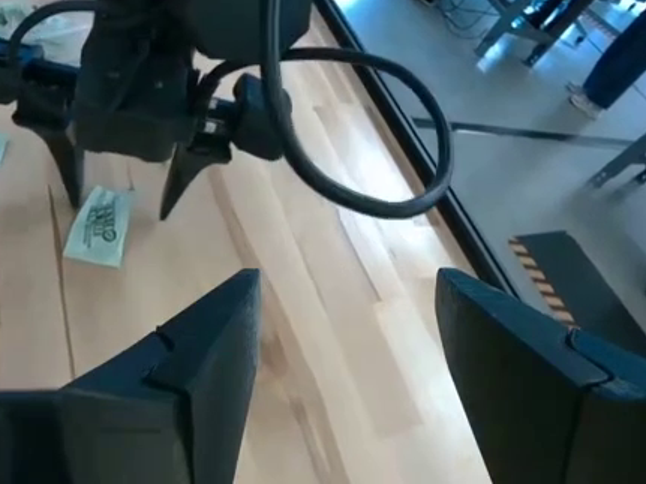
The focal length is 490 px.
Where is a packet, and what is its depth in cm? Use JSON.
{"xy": [101, 224], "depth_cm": 32.3}
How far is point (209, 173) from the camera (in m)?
0.40
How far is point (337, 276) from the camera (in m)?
0.39
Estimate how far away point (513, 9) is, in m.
3.40
